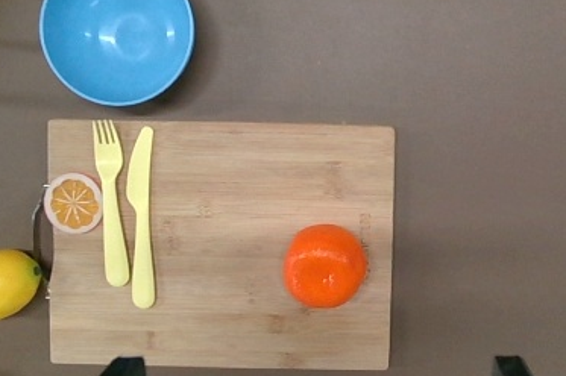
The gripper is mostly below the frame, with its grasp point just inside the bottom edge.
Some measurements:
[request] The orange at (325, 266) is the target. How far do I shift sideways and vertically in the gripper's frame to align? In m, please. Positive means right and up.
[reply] (-0.018, -0.068)
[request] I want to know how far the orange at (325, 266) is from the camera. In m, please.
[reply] 0.503
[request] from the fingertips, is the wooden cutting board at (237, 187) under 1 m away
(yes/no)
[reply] Yes
